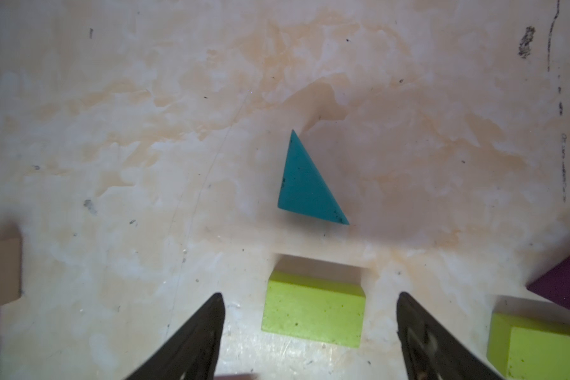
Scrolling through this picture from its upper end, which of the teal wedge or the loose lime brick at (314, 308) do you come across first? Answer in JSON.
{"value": "the teal wedge"}
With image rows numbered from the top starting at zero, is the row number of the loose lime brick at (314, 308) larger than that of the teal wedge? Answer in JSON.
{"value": "yes"}
